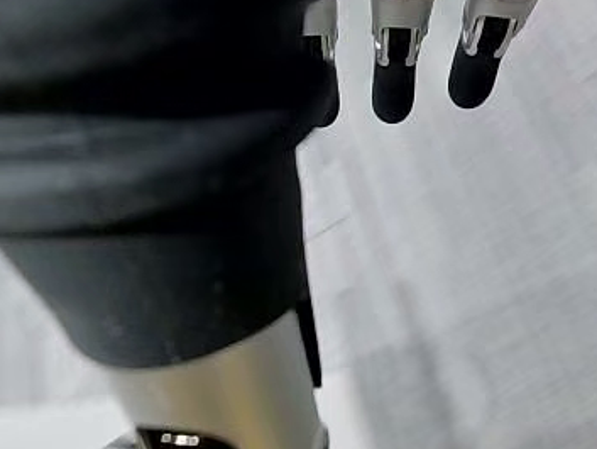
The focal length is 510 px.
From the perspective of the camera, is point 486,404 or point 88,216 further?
point 486,404

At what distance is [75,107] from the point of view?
5.3 cm

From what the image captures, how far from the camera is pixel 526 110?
56.4 cm

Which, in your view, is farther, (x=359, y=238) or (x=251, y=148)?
(x=359, y=238)

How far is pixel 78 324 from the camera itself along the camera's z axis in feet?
0.215

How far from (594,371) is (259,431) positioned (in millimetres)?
527

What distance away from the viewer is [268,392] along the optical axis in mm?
74

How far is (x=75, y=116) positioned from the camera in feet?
0.176

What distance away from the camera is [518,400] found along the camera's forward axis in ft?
1.770

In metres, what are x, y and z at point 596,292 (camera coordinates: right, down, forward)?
(0.307, 0.071, 0.493)

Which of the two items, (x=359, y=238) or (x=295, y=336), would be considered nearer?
(x=295, y=336)

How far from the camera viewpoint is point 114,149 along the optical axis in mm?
54

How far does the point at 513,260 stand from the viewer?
1.830 feet

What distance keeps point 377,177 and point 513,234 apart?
0.216 metres

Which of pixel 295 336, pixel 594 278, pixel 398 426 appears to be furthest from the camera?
pixel 398 426

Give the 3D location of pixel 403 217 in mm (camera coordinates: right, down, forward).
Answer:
(142, -9, 673)

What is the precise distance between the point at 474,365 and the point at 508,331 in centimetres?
5.8

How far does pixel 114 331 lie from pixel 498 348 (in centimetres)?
57.0

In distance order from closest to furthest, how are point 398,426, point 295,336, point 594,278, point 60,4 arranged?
point 60,4
point 295,336
point 594,278
point 398,426

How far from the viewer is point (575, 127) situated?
0.523m

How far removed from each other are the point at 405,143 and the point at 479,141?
0.367ft

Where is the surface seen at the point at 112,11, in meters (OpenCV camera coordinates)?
(-0.017, -0.020, 0.049)

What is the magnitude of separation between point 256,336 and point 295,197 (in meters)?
0.019
